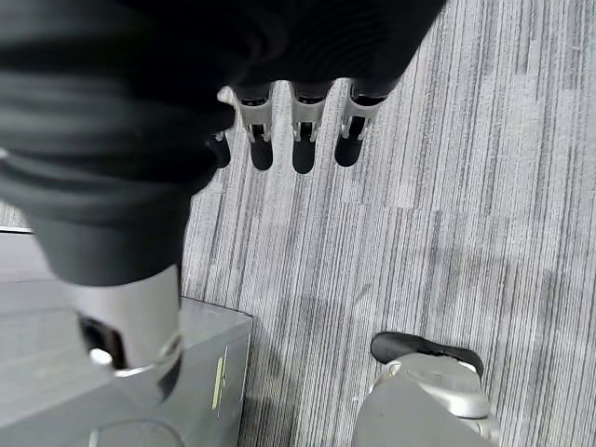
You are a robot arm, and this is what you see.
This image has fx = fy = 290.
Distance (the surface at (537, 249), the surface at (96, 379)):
70 cm
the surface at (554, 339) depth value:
50 cm
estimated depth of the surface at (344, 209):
64 cm
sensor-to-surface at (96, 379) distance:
33 cm
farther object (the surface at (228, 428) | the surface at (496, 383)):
the surface at (228, 428)
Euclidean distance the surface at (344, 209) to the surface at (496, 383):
42 cm
